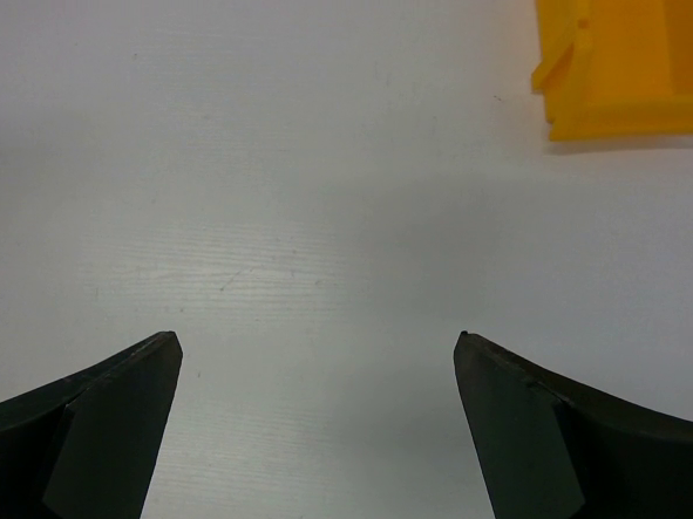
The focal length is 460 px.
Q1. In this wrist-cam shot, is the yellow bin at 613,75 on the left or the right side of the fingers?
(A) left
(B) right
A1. B

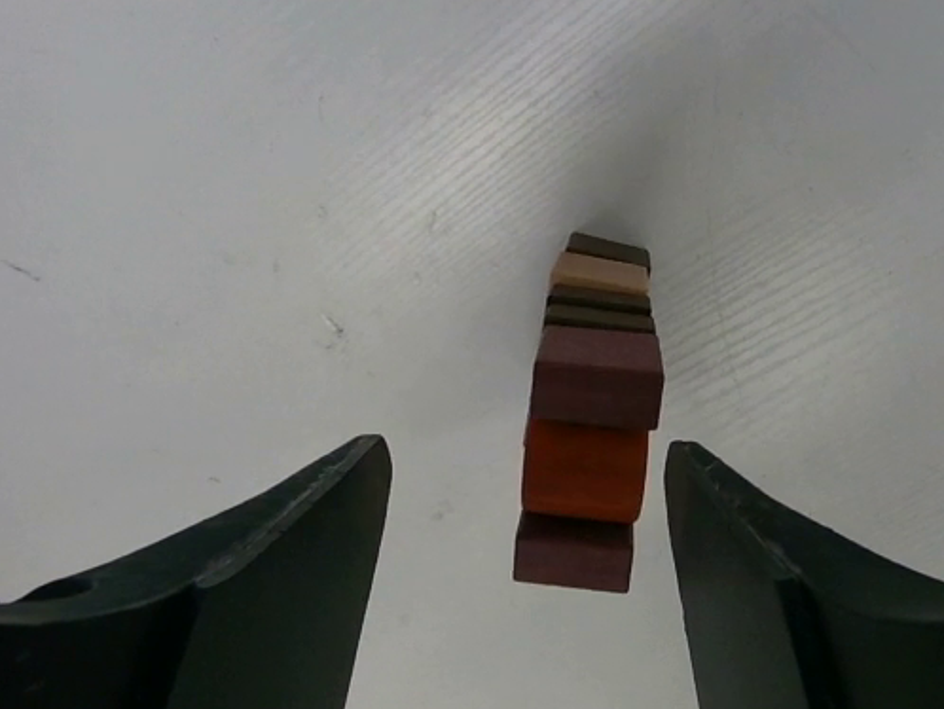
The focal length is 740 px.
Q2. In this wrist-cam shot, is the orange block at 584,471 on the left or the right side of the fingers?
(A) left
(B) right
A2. B

